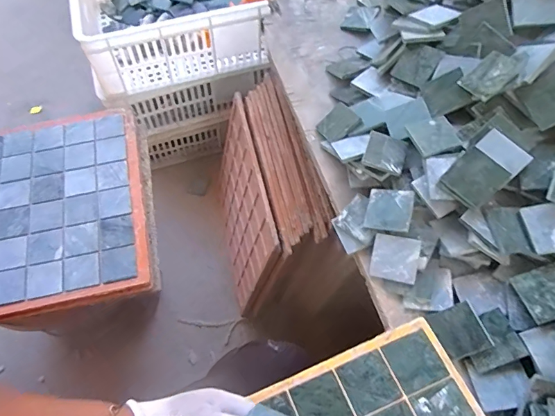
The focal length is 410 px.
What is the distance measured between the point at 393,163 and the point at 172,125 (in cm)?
72.0

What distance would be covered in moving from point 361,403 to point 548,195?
0.916 feet

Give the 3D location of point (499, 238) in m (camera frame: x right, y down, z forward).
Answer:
(0.226, 0.031, 0.442)

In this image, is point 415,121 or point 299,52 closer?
point 415,121

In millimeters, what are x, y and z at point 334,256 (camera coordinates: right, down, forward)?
(121, 104, 892)

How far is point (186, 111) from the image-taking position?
1056 mm

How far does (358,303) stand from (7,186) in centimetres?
69.2

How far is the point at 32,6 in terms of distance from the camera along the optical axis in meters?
1.513

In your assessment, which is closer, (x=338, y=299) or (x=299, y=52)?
(x=299, y=52)

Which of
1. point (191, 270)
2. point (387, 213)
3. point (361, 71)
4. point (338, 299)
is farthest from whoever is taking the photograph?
point (191, 270)

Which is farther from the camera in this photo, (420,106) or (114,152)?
(114,152)

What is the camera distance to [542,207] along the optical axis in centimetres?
44.1

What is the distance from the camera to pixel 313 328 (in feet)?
2.940

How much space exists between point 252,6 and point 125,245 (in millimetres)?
539

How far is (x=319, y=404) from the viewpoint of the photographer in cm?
42.0

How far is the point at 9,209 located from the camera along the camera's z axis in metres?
0.627

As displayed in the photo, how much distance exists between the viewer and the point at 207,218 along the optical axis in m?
1.107

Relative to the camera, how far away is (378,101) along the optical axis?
1.880ft

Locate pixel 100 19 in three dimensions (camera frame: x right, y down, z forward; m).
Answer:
(-0.463, -0.495, 1.048)

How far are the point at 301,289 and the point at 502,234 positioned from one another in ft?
1.713

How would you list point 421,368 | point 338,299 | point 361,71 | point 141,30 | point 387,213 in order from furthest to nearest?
point 338,299, point 141,30, point 361,71, point 387,213, point 421,368

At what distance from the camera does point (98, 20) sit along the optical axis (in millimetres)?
1042

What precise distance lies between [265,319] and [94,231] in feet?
1.492
